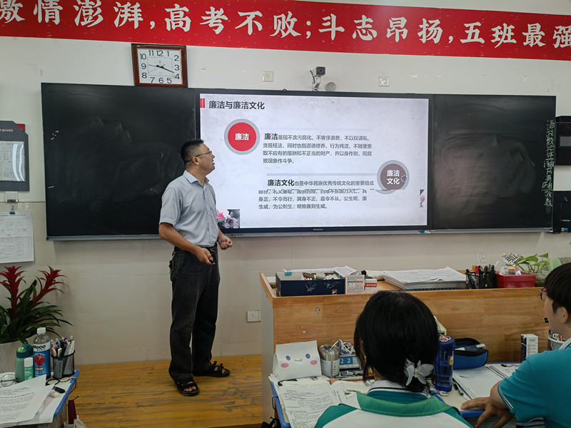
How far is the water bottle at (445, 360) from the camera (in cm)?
172.7
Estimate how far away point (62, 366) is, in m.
1.841
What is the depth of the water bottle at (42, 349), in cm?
182.4
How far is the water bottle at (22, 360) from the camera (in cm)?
184.4
